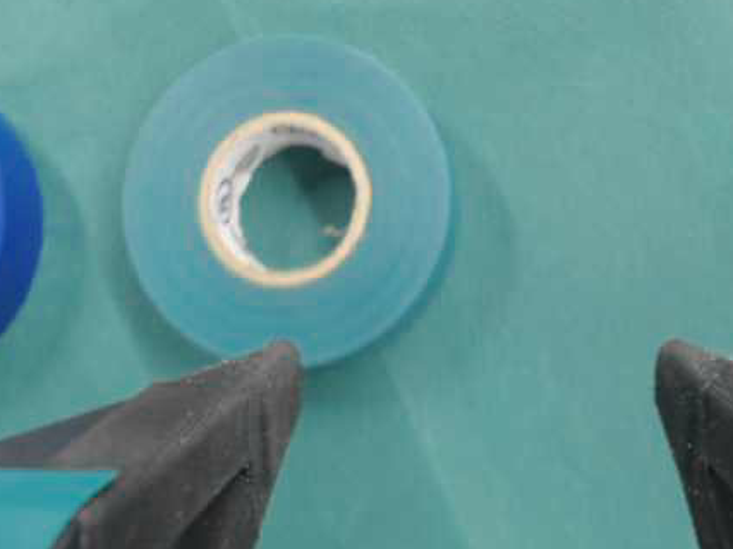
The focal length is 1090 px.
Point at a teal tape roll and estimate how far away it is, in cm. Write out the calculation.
Pixel: (261, 96)
Endpoints: (125, 182), (448, 216)
Span in the image = √((448 - 125)² + (216 - 182)²) = 325 px
Real span ≈ 7.1 cm
Depth = focal length × real span / span in the image = 1090 × 7.1 / 325 = 23.8 cm
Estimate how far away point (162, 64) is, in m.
0.257
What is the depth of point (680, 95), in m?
0.242
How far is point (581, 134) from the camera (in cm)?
24.4
